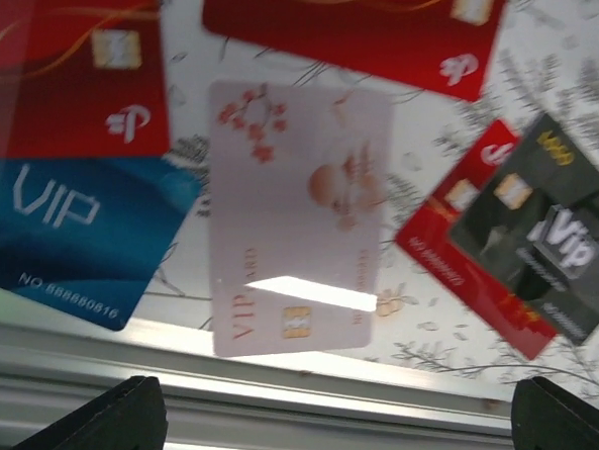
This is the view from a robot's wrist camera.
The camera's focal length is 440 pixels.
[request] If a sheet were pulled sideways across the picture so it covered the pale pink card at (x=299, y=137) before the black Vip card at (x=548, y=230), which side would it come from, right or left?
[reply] left
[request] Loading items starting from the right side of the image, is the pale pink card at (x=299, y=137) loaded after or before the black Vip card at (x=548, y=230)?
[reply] after
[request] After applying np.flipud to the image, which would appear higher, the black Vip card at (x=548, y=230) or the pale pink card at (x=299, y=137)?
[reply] the black Vip card
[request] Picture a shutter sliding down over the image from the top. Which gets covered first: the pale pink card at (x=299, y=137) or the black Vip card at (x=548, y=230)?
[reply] the pale pink card
